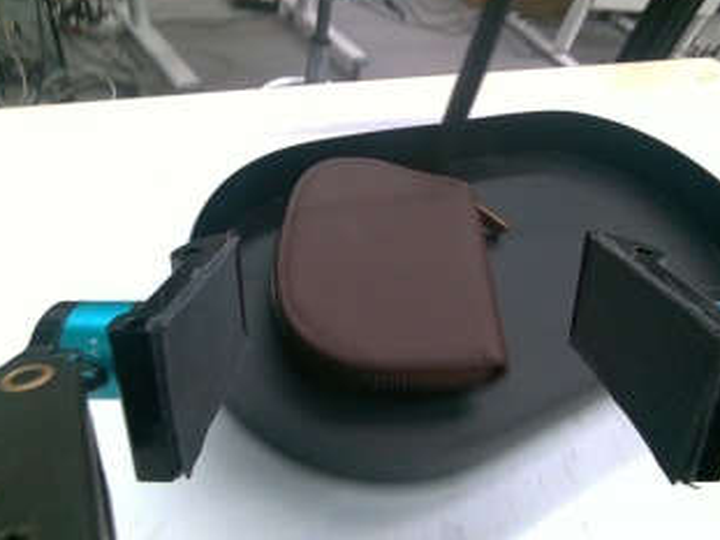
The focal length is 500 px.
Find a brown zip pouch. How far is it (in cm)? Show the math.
Location: (392, 272)
Opposite edges: (274, 274), (489, 274)
Apparent size = 489 - 274 = 215 px
Actual size ≈ 8.4 cm
Distance = focal length · actual size / apparent size = 500 · 8.4 / 215 = 19.5 cm
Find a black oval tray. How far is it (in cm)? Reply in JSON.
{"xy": [660, 202], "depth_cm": 30.4}
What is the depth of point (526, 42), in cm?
209.5
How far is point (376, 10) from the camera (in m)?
2.142
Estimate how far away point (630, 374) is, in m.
0.090
